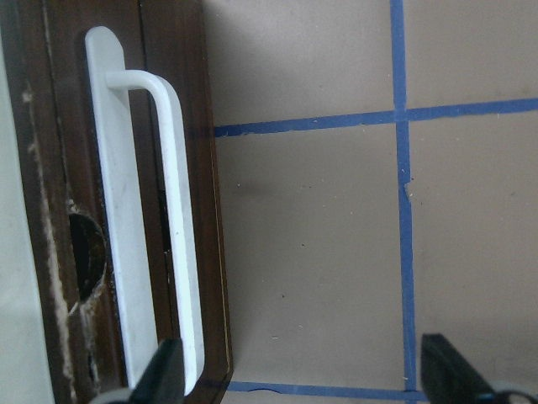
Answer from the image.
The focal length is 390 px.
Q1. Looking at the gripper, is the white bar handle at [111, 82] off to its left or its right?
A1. Left

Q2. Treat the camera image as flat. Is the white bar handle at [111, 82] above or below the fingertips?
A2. Above

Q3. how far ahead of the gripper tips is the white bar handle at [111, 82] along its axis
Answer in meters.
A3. 0.029 meters

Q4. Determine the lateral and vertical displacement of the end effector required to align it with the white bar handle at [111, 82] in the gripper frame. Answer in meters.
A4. 0.085 meters left / 0.111 meters up

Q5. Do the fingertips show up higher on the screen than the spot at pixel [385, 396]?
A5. Yes

